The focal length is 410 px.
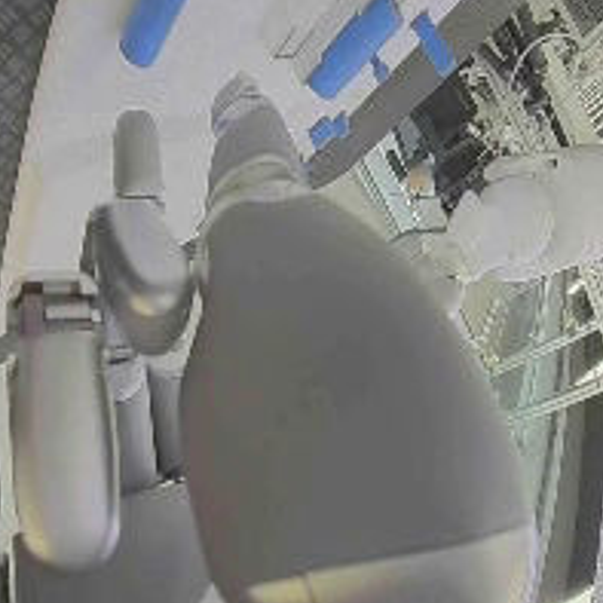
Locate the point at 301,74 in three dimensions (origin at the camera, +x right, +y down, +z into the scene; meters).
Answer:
(0.002, -0.103, 0.221)

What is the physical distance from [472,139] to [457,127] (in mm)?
88

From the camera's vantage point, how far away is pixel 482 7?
0.43 meters

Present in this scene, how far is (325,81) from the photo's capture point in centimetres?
22.6

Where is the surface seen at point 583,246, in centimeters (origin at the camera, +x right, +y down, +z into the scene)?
(31.7, -3.9, 40.8)

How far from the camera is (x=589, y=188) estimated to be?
39.8 centimetres

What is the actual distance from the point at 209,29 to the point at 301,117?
179mm

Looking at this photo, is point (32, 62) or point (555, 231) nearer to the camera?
point (32, 62)

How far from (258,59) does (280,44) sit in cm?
1.4

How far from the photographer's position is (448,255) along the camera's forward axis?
423 millimetres

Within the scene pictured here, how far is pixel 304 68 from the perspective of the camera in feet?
0.71

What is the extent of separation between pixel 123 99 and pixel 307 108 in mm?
187

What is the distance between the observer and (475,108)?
70.28 inches

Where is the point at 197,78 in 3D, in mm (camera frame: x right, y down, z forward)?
(-48, -85, 177)

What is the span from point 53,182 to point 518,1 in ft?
2.31

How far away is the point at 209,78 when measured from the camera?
0.18 meters

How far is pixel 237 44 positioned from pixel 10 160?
0.11m

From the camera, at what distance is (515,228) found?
402 mm

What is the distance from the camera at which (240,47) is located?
17.9 cm
